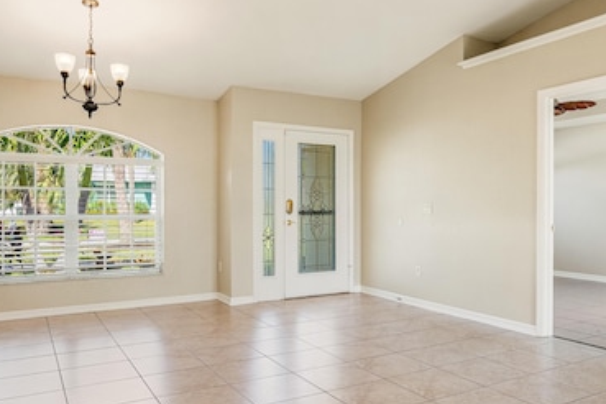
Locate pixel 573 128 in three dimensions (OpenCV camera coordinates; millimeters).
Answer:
(4492, -1208, 8185)

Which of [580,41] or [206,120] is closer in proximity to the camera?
[580,41]

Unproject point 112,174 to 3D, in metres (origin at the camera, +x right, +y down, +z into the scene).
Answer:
(-2.20, -0.31, 6.24)

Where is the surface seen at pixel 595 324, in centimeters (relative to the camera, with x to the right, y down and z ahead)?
(300, 125, 502)

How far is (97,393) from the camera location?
3.45 meters

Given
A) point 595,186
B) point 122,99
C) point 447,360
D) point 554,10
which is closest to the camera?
point 447,360

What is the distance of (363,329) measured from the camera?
498cm

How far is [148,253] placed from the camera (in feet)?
21.0

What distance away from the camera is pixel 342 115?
6926mm

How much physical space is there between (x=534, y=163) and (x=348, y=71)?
2.49m

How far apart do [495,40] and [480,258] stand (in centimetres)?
242

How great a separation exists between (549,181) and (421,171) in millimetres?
1668

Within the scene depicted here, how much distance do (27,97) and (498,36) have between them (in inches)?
202

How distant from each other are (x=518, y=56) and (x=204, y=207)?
405cm

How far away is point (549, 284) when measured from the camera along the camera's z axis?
4.52 metres

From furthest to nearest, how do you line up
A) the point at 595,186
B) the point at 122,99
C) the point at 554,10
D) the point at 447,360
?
the point at 595,186, the point at 122,99, the point at 554,10, the point at 447,360

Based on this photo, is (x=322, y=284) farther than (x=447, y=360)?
Yes

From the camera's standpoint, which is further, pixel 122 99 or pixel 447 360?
pixel 122 99

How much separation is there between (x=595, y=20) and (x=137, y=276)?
542cm

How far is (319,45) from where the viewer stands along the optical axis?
541cm

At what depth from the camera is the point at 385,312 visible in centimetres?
568

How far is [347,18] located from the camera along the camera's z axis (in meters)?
4.93

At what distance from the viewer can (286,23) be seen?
4949 millimetres
